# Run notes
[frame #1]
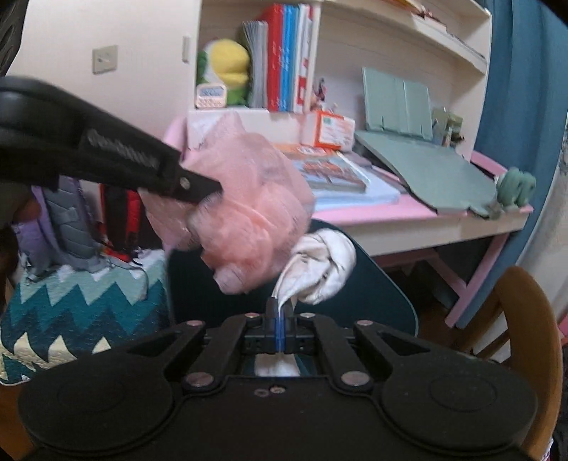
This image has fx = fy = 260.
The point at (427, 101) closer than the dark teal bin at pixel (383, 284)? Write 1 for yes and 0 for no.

0

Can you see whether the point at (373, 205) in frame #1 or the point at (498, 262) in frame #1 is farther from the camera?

point at (498, 262) in frame #1

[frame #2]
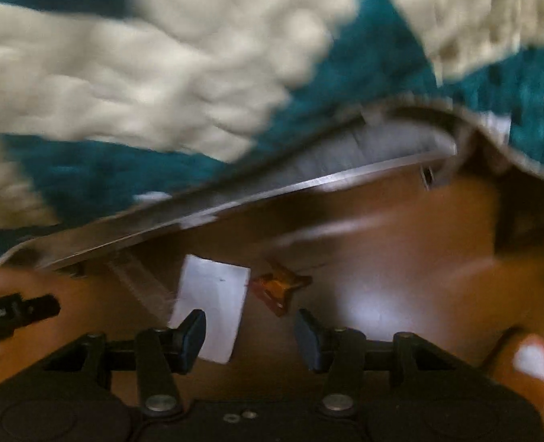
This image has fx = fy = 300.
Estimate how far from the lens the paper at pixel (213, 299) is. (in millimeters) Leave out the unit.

373

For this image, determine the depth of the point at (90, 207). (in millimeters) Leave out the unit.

173

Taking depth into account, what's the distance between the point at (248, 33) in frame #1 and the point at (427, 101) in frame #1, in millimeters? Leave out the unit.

691

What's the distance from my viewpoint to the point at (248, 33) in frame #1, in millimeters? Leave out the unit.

499

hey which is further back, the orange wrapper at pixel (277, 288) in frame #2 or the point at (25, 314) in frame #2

orange wrapper at pixel (277, 288) in frame #2

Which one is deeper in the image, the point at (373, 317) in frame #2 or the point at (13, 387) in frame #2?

point at (373, 317) in frame #2

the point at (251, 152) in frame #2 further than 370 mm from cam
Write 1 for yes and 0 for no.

0

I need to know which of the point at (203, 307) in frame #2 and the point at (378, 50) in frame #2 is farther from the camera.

point at (203, 307) in frame #2

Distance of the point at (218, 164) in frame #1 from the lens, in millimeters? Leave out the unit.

158

